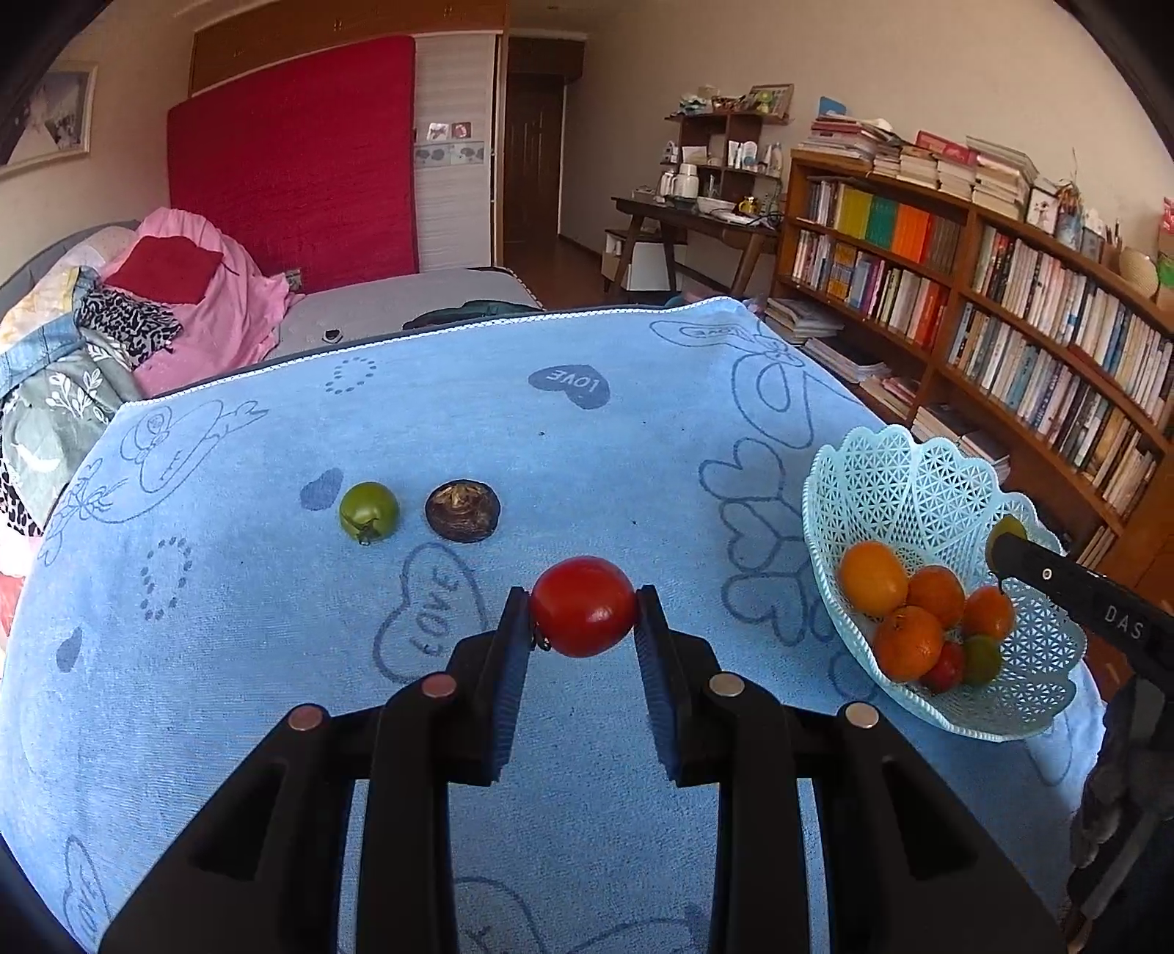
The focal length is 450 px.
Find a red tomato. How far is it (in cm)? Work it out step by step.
Position in the image: (585, 601)
Opposite edges: (538, 627), (630, 583)
Apparent span = √((630 - 538)² + (627 - 583)²) = 102 px
True span ≈ 2.7 cm
Distance from the camera = focal length · true span / apparent span = 450 · 2.7 / 102 = 11.9 cm
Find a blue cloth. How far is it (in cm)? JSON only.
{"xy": [242, 558], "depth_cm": 21.1}
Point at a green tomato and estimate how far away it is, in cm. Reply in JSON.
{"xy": [368, 511], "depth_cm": 22.3}
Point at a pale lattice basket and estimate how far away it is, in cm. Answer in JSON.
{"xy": [931, 501], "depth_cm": 24.8}
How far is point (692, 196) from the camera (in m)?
1.878
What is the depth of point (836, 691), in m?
0.183
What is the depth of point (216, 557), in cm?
20.7
